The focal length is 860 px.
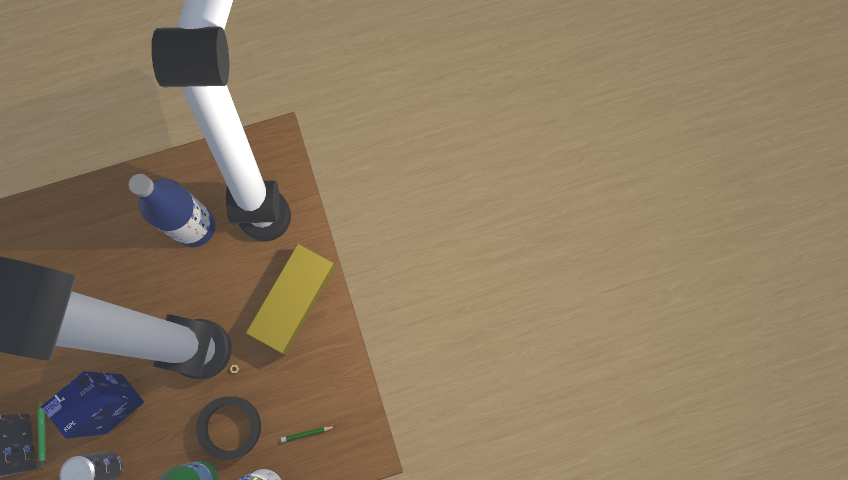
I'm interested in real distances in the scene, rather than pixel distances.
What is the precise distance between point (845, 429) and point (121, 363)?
5.596 ft

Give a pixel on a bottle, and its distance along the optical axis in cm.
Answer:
(173, 210), 129.9 cm

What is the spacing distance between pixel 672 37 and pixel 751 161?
39.1 cm

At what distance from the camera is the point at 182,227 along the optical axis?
135.6 centimetres

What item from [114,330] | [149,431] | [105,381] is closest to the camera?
[114,330]

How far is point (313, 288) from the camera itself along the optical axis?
143.4 cm

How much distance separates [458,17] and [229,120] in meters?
1.303

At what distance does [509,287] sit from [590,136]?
45.5cm

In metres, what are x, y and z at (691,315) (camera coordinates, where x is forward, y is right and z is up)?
(2.164, 0.674, -0.190)

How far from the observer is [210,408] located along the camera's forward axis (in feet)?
4.678

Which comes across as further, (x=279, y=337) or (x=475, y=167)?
(x=475, y=167)

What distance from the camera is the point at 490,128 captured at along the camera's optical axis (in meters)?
2.249

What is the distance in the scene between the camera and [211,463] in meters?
1.433

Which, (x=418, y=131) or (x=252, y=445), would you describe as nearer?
(x=252, y=445)

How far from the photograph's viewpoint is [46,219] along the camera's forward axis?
150.6 cm

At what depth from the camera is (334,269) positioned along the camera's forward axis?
148.5cm

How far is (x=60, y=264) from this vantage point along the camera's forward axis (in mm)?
1492

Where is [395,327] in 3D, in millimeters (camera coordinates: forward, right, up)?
(2152, -71, -219)
